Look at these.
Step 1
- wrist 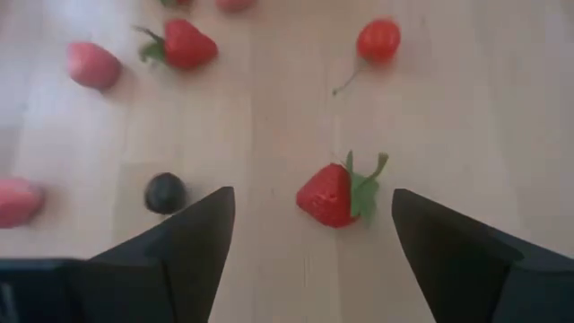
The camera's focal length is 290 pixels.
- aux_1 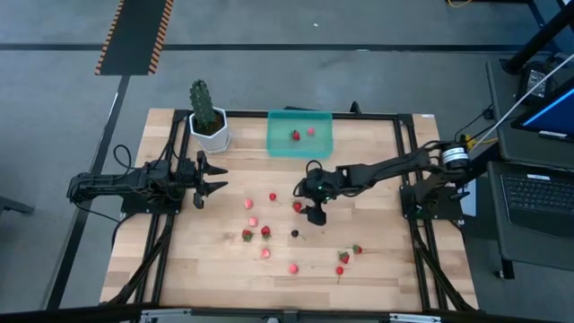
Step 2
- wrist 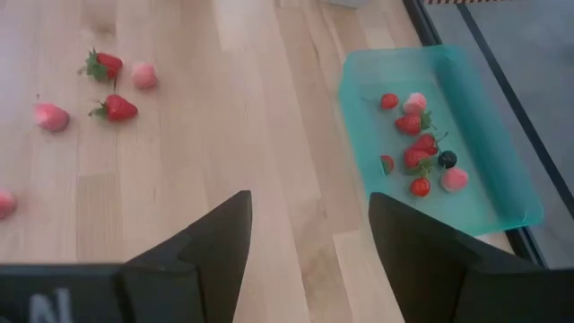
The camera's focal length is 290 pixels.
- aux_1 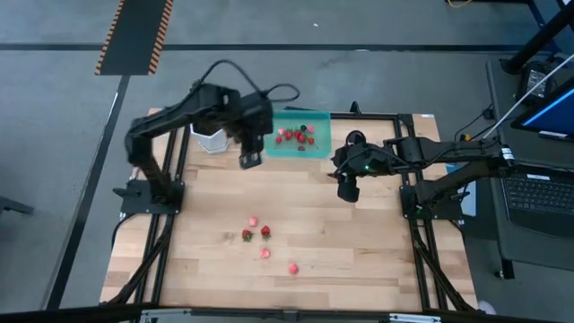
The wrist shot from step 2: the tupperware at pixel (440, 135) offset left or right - Right 22 centimetres.
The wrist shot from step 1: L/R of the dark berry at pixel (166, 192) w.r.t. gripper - Left.
